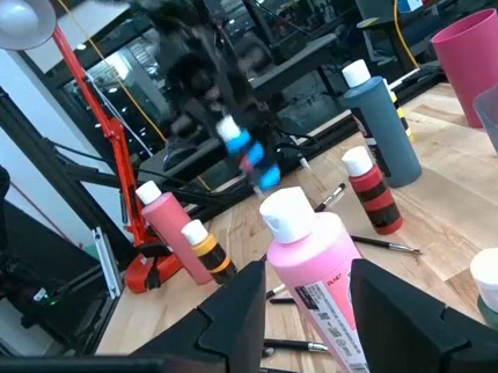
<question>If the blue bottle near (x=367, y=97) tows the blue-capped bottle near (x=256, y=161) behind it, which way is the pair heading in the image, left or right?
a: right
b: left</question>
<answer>a</answer>
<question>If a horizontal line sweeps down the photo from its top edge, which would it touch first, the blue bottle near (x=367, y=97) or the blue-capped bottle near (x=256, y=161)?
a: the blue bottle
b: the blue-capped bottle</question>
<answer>a</answer>
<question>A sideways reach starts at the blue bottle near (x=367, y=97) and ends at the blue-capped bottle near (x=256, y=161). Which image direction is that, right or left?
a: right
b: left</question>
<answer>b</answer>
